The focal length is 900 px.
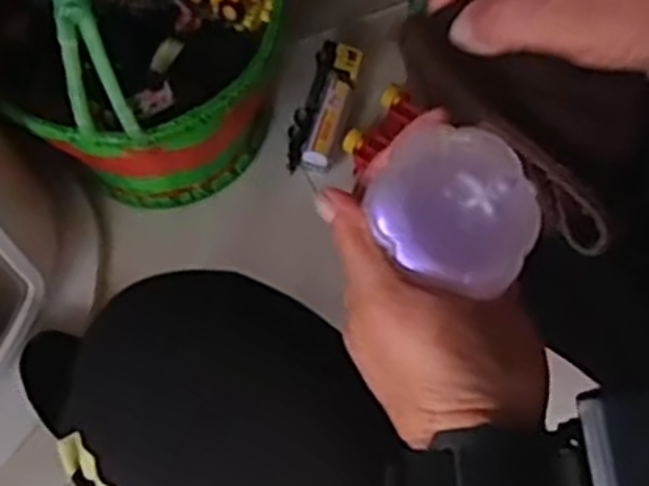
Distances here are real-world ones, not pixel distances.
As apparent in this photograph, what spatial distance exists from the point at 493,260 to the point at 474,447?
7.1 cm

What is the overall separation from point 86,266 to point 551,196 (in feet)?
2.053

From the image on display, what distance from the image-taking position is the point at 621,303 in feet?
1.406

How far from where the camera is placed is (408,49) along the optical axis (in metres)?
0.361

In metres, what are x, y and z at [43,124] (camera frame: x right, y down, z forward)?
(-0.222, -0.094, 0.710)

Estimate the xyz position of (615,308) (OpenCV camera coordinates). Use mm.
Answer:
(139, 31, 429)

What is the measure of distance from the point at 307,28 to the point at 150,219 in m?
0.289

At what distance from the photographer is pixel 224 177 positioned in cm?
90.0

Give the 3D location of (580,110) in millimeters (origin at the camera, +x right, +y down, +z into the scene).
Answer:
(98, -51, 345)

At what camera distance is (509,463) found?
1.009 ft

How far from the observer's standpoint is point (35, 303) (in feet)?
2.660

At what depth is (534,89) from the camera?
345 mm

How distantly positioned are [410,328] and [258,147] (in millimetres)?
625

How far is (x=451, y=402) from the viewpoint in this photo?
0.307 meters

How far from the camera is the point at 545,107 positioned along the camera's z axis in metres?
0.344

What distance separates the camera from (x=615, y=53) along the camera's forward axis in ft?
1.088

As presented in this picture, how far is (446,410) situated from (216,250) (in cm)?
62.8
